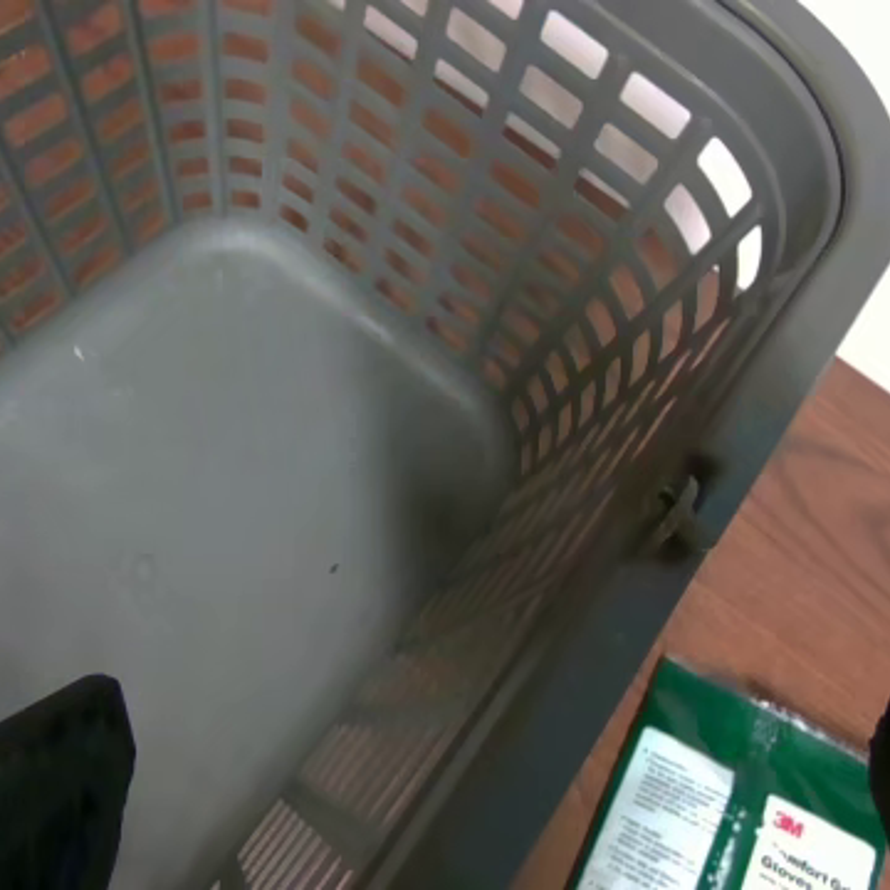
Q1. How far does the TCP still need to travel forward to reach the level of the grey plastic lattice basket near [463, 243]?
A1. 0.320 m

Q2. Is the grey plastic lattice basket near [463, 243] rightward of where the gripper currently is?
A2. nope

